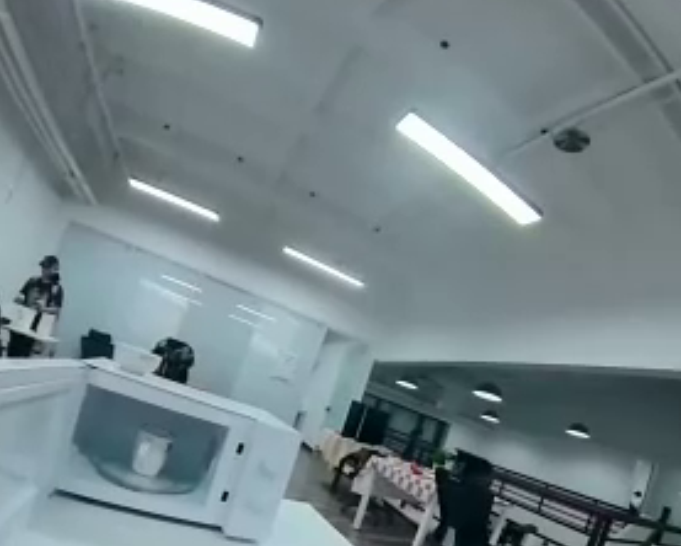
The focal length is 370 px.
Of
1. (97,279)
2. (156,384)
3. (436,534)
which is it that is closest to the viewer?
(156,384)

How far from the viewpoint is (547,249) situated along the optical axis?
12.579 ft

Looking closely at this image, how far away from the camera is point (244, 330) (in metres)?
5.545

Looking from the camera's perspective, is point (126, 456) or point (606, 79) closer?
point (126, 456)

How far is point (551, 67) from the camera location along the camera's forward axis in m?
2.386

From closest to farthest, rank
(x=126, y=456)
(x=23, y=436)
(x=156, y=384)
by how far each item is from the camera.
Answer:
1. (x=23, y=436)
2. (x=156, y=384)
3. (x=126, y=456)

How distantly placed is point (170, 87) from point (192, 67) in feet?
1.729

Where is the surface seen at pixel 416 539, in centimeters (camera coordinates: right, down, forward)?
(55.6, 192.2, 219.0)

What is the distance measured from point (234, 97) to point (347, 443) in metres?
4.053

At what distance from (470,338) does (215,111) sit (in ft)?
13.143

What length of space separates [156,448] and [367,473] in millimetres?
2960

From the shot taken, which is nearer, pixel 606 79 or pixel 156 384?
pixel 156 384

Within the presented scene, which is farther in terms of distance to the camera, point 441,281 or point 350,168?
point 441,281

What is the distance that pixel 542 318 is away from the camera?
3507 mm

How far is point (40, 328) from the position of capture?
3.339 metres

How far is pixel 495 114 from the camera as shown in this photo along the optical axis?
9.868 ft

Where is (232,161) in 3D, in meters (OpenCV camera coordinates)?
(-1.467, -1.572, 5.238)

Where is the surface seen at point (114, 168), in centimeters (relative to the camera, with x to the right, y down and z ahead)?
(-341.3, -175.8, 549.4)

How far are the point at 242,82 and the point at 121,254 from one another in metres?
3.130

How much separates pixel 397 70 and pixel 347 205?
2423 mm

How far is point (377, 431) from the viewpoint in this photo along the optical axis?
4237 millimetres

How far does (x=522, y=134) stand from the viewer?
3045mm

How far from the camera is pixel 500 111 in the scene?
2.964 metres
